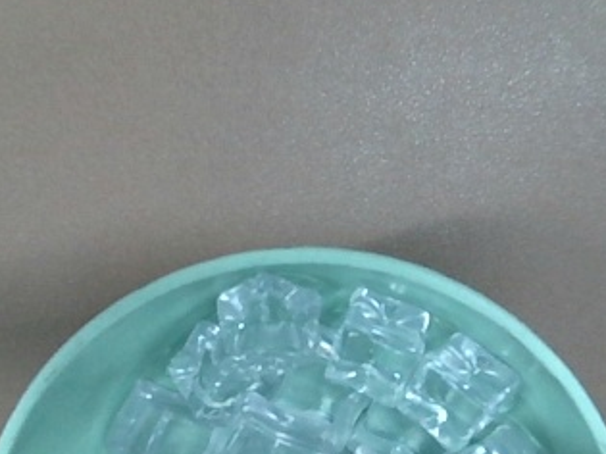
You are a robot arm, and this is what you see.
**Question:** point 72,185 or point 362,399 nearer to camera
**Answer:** Point 362,399.

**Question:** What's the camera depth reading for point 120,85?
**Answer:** Around 19.6 centimetres.

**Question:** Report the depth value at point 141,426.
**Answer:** Around 17.5 centimetres.

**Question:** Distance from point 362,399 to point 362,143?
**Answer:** Around 6.5 centimetres.

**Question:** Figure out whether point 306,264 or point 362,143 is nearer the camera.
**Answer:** Point 306,264.

